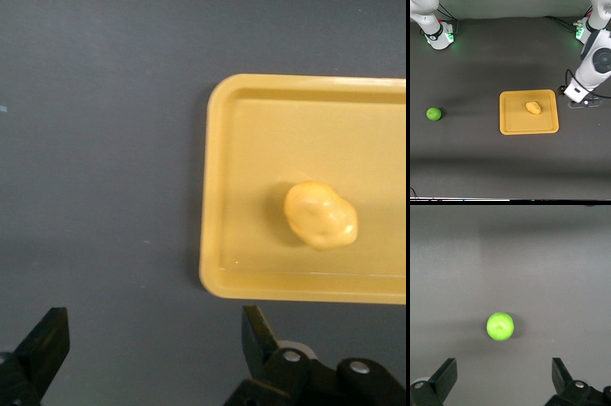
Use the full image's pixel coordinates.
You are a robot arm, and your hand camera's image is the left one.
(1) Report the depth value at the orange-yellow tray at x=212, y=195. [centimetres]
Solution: Depth: 37.8 cm.
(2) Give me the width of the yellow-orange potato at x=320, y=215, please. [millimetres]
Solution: My estimate is 62 mm.
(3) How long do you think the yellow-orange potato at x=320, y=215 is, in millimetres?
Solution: Best guess, 89 mm.
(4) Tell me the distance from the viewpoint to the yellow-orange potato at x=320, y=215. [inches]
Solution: About 13.8 in from the camera.
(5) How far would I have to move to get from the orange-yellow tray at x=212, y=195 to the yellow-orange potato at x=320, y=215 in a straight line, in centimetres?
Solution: Best guess: 11.9 cm.
